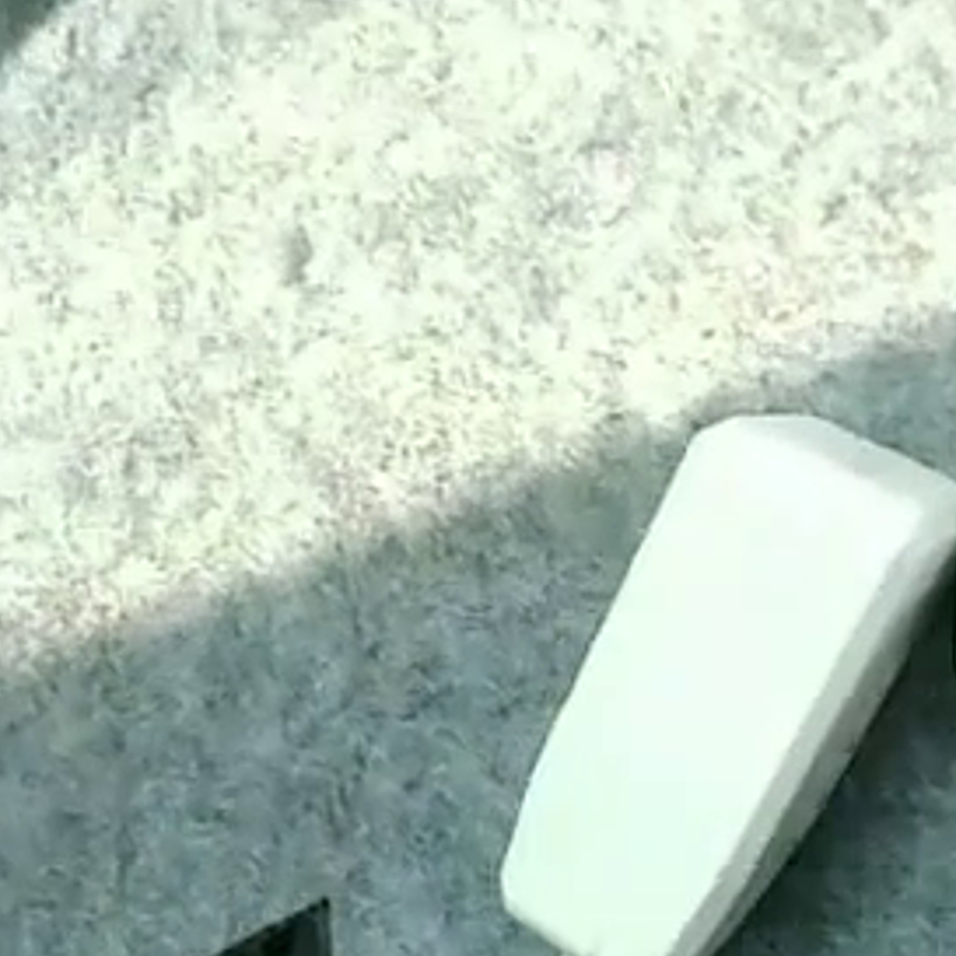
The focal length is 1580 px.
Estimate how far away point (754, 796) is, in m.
0.135
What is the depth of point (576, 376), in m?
0.160
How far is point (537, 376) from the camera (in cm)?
16.2
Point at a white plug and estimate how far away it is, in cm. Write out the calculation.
Position in the image: (800, 548)
Opposite edges: (588, 656), (836, 779)
Size in pixels = sqrt((836 - 588)^2 + (779 - 656)^2) = 277 px
Actual size ≈ 2.4 cm
Depth = focal length * actual size / size in pixels = 1580 * 2.4 / 277 = 13.7 cm
